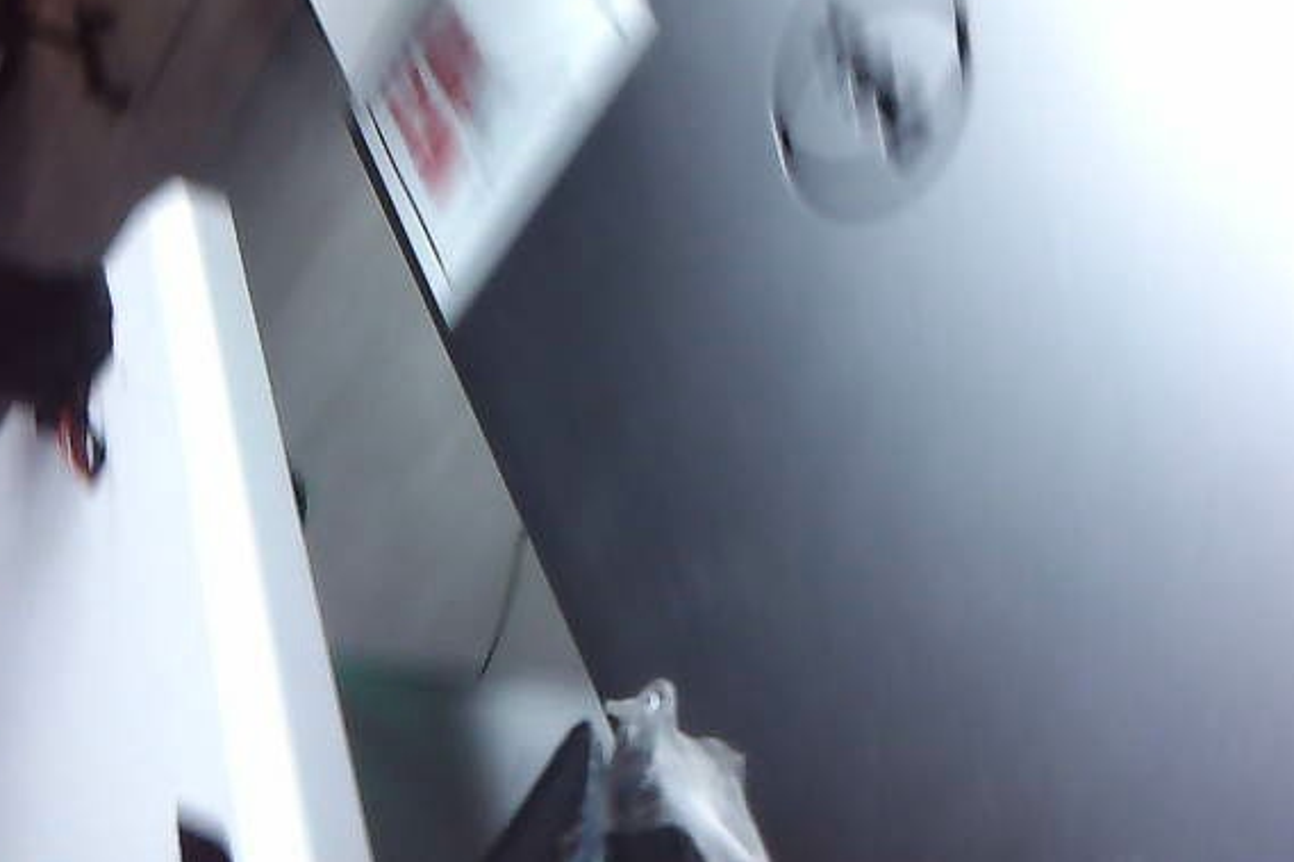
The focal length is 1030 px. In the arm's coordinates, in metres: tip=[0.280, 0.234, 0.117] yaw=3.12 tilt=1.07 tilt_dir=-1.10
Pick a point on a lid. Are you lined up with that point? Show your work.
Lid: pixel (842, 128)
Going straight down, the gripper lands at: (1008, 718)
Offset right in the image: about -0.018 m
Offset up in the image: about 0.100 m
Image right, in the arm's axes = (cos(yaw), sin(yaw)) = (cos(3.12), sin(3.12)) = (-1.000, 0.022)
Image up, in the arm's axes = (-sin(yaw), cos(yaw)) = (-0.022, -1.000)
Move = offset right * image right + offset up * image up = -0.018 * (-1.000, 0.022) + 0.100 * (-0.022, -1.000) = (0.016, -0.100) m
New position = tip + move = (0.280, 0.234) + (0.016, -0.100) = (0.296, 0.134) m
Length of the move = sqrt(0.016^2 + (-0.100)^2) = 0.101 m
Lined up (within 0.02 m)? 0.101 >= 0.02, so no
